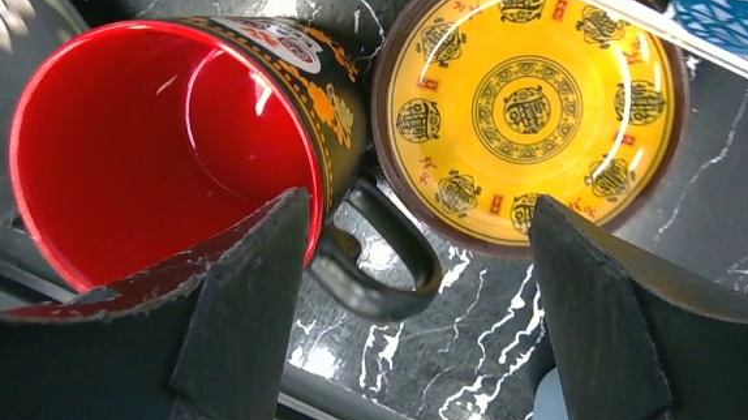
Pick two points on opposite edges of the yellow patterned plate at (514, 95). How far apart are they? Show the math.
True size: about 14.9 cm
Edge pixels: (381, 56), (651, 183)
Apparent size = sqrt((651 - 381)^2 + (183 - 56)^2) = 298 px
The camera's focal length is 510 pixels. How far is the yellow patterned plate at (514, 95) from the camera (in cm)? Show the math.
Depth = focal length * true size / apparent size = 510 * 14.9 / 298 = 25.5 cm
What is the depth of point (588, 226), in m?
0.115
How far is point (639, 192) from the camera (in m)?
0.257
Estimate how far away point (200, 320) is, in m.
0.079
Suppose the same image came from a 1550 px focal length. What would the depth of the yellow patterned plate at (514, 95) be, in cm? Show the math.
Depth = focal length * true size / apparent size = 1550 * 14.9 / 298 = 77.5 cm
